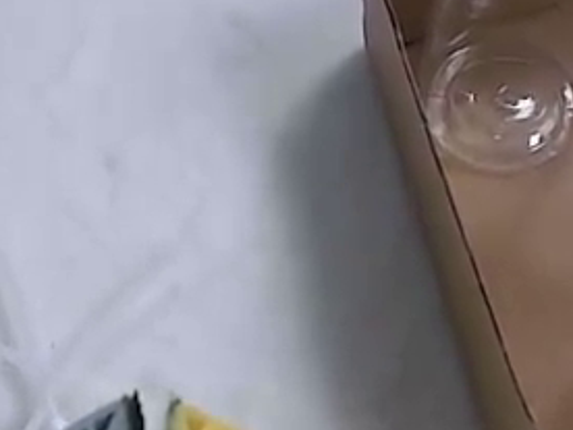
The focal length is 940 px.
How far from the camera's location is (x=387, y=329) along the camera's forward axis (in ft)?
0.753

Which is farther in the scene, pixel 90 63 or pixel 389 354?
pixel 90 63

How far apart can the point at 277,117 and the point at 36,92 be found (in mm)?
73

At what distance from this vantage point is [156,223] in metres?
0.250

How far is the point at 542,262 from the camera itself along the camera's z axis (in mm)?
226

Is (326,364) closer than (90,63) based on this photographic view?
Yes

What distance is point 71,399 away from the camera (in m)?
0.226

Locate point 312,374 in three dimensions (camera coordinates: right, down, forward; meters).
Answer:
(0.006, 0.039, 0.225)

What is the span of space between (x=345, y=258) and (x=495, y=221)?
0.037 meters

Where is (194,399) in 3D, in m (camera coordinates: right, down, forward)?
(-0.022, 0.045, 0.224)

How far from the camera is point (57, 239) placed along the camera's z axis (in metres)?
0.250

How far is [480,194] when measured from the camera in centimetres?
23.5

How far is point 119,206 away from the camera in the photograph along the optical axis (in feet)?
0.831

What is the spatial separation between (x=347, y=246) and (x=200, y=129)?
5.6cm

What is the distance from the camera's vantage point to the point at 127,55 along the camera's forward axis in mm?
279

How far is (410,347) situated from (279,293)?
0.115 feet

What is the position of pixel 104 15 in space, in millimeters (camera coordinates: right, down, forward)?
(-56, -61, 288)

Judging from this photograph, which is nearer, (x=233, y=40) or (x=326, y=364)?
(x=326, y=364)

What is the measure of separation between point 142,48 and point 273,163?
0.058 metres

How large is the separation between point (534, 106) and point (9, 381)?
150 mm

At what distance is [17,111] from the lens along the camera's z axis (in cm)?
27.3
